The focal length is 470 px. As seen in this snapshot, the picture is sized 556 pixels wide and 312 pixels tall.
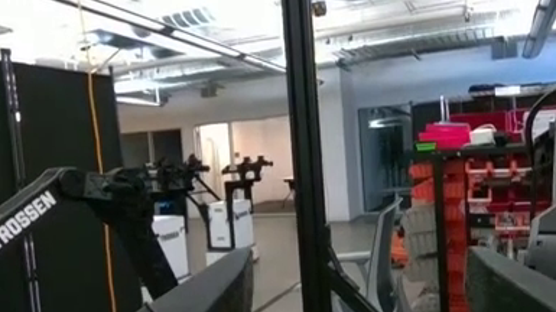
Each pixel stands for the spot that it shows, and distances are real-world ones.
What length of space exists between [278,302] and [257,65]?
7.903 ft

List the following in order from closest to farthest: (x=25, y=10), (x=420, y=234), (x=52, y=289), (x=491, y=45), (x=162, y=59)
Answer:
(x=52, y=289)
(x=420, y=234)
(x=25, y=10)
(x=491, y=45)
(x=162, y=59)

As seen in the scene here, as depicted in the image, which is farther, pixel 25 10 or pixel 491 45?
pixel 491 45

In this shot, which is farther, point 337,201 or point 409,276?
point 337,201

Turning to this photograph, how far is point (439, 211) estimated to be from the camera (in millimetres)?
2468

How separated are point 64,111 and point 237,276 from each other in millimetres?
2491

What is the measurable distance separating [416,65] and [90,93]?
11.214ft

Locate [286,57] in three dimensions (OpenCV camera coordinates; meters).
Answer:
(0.014, -0.140, 0.680)

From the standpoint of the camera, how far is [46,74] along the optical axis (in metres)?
2.304

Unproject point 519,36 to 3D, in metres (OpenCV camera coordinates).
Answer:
(2.255, -1.113, 4.280)

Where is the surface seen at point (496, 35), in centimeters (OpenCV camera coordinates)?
(206.0, -113.6, 434.3)

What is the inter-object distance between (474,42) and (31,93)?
3835mm

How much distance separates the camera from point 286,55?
680 millimetres

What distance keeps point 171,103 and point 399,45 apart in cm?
248.4

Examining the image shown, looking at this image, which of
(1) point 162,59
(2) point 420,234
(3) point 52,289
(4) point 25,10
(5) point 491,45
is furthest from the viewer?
(1) point 162,59

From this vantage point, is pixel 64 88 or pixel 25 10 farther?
pixel 25 10

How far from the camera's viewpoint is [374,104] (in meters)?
4.973

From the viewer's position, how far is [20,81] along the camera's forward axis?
86.85 inches

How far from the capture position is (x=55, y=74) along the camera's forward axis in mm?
2336

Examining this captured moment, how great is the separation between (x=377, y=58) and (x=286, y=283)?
8.354ft

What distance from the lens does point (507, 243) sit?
2075 mm

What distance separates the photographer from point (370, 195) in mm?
4899

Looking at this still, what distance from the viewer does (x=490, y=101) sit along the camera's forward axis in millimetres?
3533
